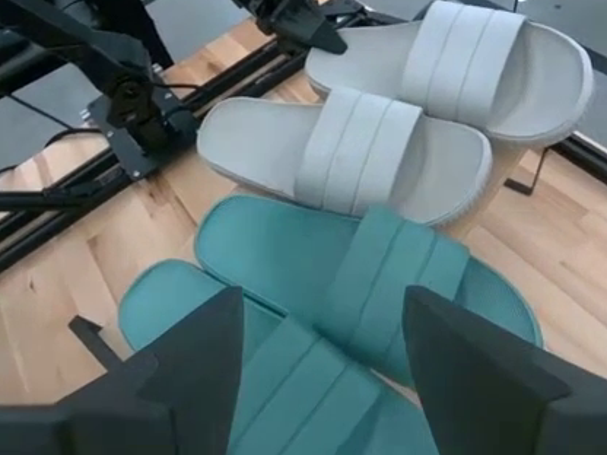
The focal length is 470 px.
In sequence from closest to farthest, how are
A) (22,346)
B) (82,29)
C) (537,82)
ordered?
(537,82), (82,29), (22,346)

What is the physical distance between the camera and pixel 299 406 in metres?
0.28

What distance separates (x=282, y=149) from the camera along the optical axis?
16.81 inches

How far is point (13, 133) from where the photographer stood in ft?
7.09

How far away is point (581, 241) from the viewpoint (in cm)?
50.5

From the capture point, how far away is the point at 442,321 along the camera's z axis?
0.288 ft

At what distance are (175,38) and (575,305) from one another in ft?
7.06

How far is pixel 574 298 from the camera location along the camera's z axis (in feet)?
1.57

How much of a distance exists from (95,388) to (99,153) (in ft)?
2.32

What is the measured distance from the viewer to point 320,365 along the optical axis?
0.29 meters

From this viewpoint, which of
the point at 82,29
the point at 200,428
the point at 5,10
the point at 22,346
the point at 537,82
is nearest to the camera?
the point at 200,428

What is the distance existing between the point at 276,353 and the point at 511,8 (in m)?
2.04

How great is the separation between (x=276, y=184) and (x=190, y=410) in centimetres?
35.1

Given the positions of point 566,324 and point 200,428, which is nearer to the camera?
point 200,428

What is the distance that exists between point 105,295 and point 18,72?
1.618ft

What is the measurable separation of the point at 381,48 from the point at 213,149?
7.07 inches

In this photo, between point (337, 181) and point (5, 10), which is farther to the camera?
point (5, 10)

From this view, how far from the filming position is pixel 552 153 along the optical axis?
566mm

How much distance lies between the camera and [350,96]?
0.37 meters

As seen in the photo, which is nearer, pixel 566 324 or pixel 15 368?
pixel 566 324

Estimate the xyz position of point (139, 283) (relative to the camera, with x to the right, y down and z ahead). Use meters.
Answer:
(-0.134, 0.046, 0.380)

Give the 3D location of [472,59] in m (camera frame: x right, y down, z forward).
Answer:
(0.124, -0.125, 0.352)

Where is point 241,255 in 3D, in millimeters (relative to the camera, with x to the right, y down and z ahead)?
(-49, 22, 370)
